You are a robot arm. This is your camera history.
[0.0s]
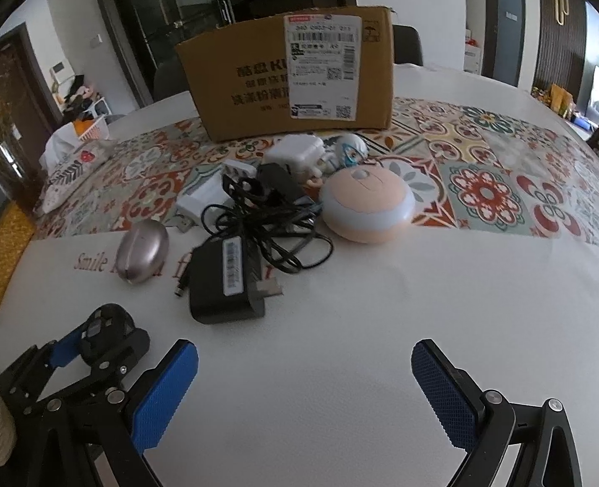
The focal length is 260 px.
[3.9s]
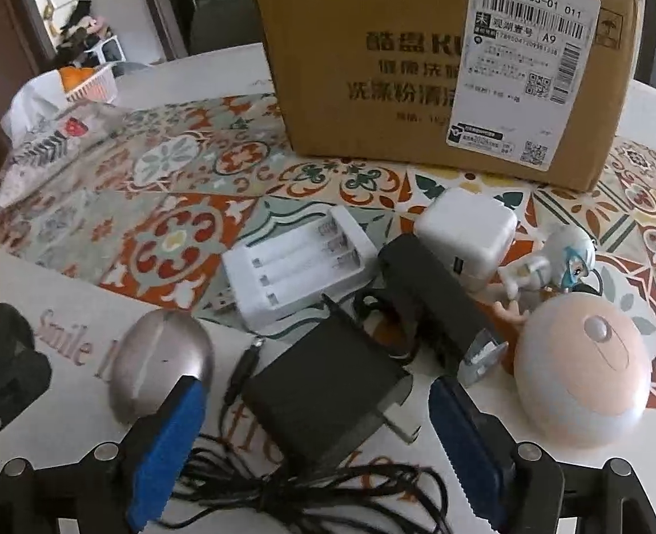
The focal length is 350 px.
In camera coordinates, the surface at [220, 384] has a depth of 15.5 centimeters.
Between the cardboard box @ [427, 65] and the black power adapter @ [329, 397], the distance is 17.7 centimeters.
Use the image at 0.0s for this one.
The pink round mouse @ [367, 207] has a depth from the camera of 16.3 centimeters.
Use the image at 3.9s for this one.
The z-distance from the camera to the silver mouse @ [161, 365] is 13.3 centimeters.
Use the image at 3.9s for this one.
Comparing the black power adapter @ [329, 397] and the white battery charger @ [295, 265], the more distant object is the white battery charger.
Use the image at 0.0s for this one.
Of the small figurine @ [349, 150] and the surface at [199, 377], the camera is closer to the surface at [199, 377].
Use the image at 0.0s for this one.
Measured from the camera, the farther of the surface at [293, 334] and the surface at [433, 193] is the surface at [433, 193].
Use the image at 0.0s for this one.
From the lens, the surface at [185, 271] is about 18.7 centimeters away.
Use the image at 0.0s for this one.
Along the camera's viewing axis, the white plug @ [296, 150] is 22.1 centimeters out.
